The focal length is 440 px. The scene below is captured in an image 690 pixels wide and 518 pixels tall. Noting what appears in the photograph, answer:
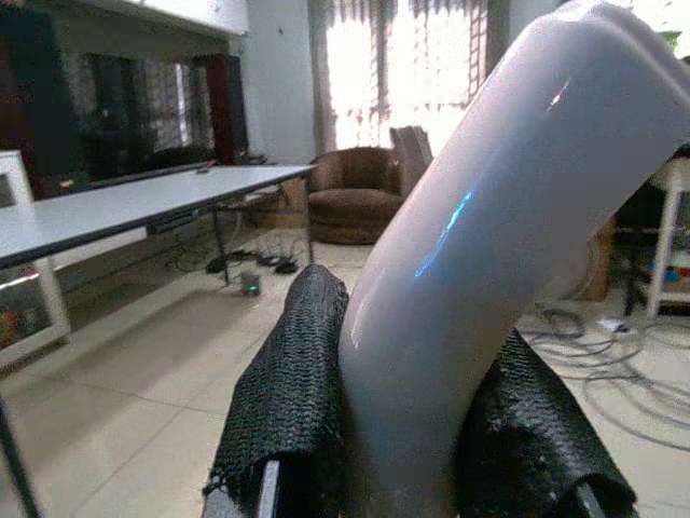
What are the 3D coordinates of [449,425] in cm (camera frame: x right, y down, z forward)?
(1.5, 2.5, 6.3)

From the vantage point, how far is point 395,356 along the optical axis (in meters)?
0.062

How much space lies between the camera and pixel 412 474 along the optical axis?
65mm

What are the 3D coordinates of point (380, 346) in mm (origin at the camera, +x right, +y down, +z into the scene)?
(5, 14, 63)

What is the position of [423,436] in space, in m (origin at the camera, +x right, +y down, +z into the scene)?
(0.011, 0.027, 0.063)

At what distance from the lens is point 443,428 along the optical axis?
0.206ft

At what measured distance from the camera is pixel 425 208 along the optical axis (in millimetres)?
65

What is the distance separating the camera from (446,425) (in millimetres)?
63

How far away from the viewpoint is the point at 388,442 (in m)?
0.064

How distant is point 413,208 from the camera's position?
0.068 m

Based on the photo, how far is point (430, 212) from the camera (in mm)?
64

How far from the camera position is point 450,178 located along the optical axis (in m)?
0.064
